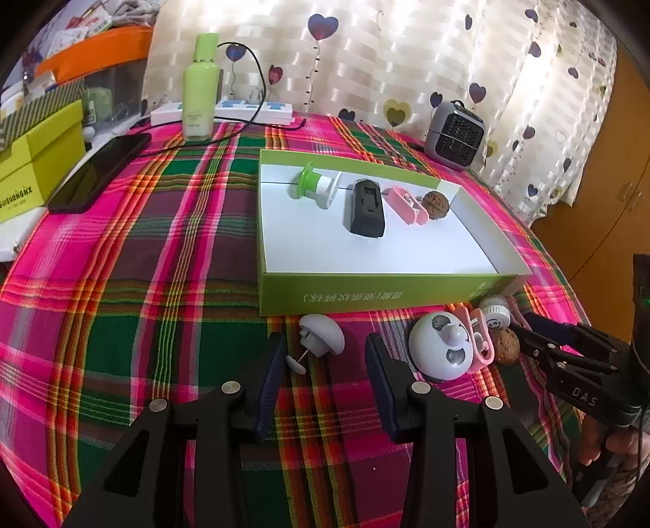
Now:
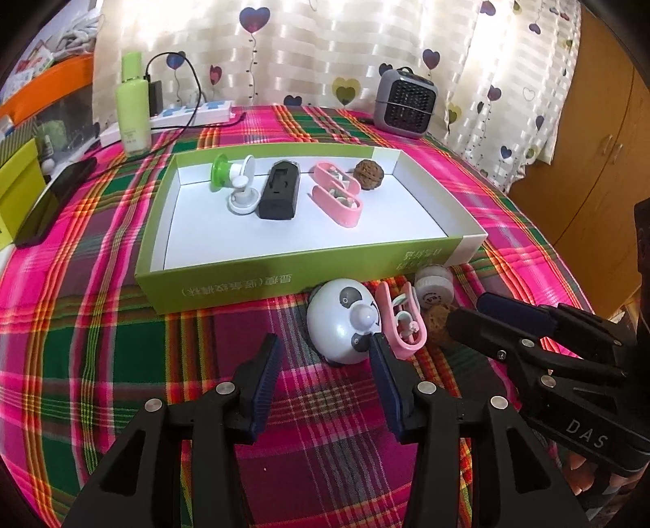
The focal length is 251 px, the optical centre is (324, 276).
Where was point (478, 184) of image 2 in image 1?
[513, 223]
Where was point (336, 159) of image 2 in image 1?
[409, 186]
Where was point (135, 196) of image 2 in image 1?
[205, 183]
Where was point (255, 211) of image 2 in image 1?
[344, 224]
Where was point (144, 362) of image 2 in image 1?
[243, 366]
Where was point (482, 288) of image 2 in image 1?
[522, 317]
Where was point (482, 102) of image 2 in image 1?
[517, 141]
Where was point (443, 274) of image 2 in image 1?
[504, 304]
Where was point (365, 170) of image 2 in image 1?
[435, 201]
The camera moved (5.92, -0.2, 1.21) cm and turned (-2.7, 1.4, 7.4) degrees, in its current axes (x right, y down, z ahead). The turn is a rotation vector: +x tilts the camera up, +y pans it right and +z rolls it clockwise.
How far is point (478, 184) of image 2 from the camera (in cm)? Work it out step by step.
Match in image 1: (513, 223)
Lens distortion: too large to triangulate
Depth ≈ 33.9 cm
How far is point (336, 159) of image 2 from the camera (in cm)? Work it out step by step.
Match in image 1: (409, 186)
Lens distortion: too large to triangulate
Depth ≈ 23.7 cm
